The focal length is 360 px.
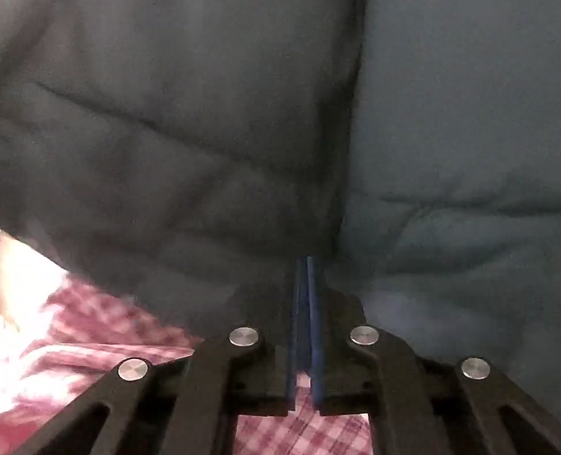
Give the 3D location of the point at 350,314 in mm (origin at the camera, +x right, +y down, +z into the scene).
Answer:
(18, 23, 92)

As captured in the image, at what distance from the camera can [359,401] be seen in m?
0.072

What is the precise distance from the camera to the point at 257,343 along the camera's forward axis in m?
0.081

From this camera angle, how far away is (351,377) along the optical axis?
7.5cm

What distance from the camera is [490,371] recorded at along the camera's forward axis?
0.064 m

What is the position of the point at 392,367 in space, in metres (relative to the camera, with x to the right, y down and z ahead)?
(0.023, 0.031, 0.071)

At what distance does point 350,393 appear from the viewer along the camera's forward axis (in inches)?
2.80

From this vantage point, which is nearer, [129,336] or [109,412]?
[109,412]

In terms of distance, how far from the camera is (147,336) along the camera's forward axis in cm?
26.9

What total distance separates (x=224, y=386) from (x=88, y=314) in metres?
0.275

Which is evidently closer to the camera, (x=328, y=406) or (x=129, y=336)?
(x=328, y=406)

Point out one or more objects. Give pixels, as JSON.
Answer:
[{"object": "jacket", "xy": [477, 62]}]

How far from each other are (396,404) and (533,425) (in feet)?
0.096

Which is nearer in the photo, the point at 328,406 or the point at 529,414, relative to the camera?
the point at 529,414

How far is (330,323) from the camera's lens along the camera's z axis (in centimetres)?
8.9

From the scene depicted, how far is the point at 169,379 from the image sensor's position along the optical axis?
7.5 cm
